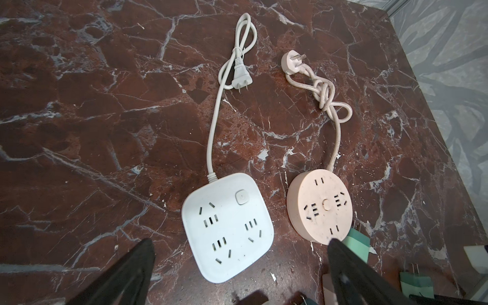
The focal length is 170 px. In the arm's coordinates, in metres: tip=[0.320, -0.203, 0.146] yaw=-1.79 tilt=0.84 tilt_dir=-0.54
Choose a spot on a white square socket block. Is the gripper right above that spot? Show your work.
White square socket block: at (227, 227)
Where the gripper would land: (208, 232)
Gap right in the picture ≈ 0.020 m
Gap up in the picture ≈ 0.005 m
Picture right, in the arm's axes = (cos(yaw), sin(yaw)) = (cos(-1.79), sin(-1.79)) = (-0.217, -0.976)
Picture up, in the arm's axes = (-sin(yaw), cos(yaw)) = (0.976, -0.217)
Move = gap right × picture right + gap up × picture up = 0.020 × (-0.217, -0.976) + 0.005 × (0.976, -0.217) = (0.001, -0.021) m
New position = tip + move = (0.320, -0.203) + (0.001, -0.021) = (0.321, -0.224) m
Distance to move = √(0.001² + (-0.021)²) = 0.021 m
Lined up (within 0.02 m)? 0.021 ≥ 0.02, so no
